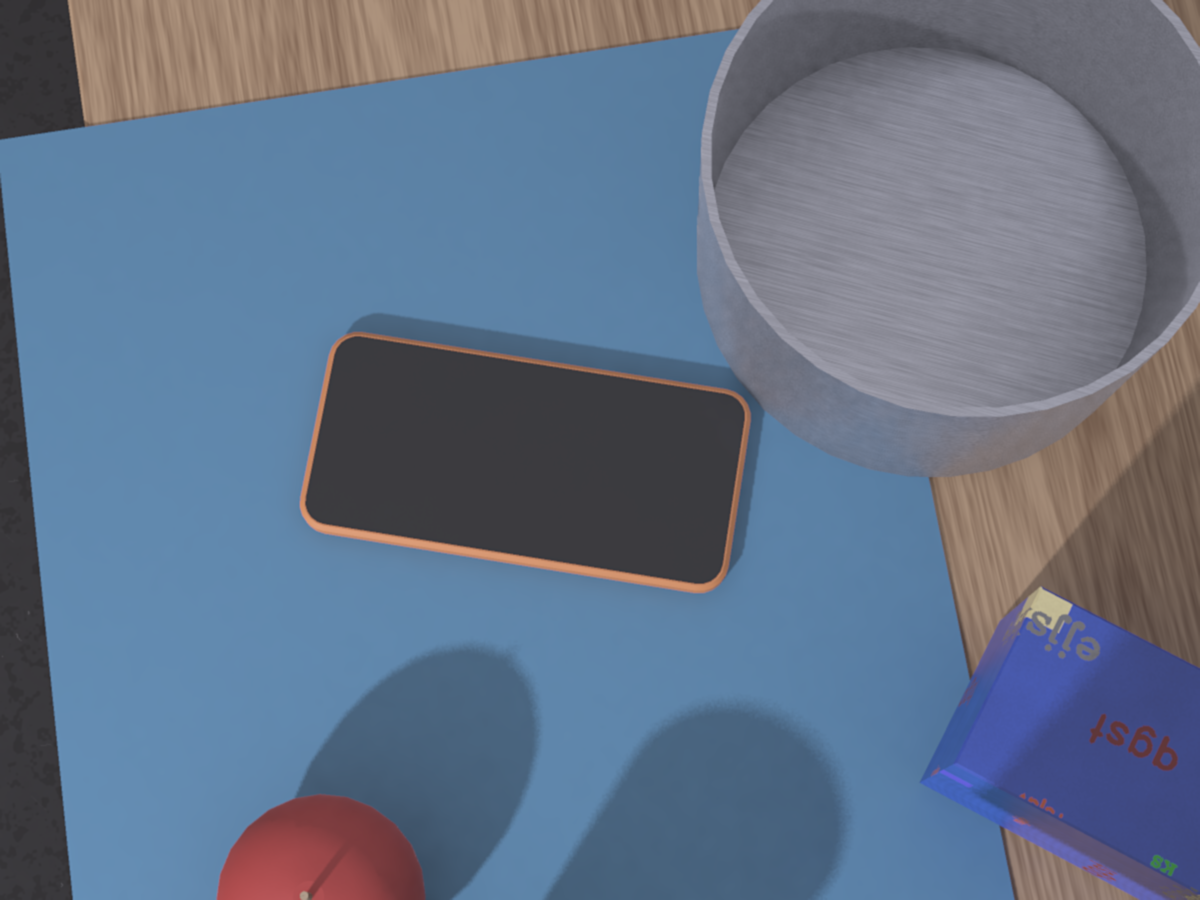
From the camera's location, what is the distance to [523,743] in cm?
71.8

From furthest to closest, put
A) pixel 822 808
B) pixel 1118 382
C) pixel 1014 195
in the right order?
pixel 1014 195
pixel 822 808
pixel 1118 382

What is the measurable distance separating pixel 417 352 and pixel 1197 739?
0.294 metres

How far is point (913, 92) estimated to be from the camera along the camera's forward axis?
0.770m

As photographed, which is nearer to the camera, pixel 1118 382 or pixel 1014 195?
pixel 1118 382

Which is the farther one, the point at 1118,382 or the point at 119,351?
the point at 119,351

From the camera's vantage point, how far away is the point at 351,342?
74.3 cm

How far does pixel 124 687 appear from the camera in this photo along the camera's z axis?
72.3 centimetres

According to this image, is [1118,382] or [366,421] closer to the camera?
[1118,382]

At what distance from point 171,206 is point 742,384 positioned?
0.217 m

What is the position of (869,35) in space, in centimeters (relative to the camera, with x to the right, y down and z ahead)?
(9.7, -15.0, 76.0)

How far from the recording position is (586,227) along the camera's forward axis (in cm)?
76.2

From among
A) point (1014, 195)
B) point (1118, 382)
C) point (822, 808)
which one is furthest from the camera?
point (1014, 195)

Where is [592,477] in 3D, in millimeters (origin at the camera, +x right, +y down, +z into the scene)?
(-3, 10, 732)

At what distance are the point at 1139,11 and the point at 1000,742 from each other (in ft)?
0.800

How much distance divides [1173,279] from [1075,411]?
71 millimetres

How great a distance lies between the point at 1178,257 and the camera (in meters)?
0.711

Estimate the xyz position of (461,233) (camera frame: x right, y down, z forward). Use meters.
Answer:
(-0.050, -0.079, 0.762)

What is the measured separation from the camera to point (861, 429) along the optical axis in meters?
0.692

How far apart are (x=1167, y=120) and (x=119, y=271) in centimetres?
37.2

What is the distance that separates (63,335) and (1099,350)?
0.370 meters

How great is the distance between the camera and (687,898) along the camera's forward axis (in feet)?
2.317

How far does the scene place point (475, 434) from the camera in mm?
735
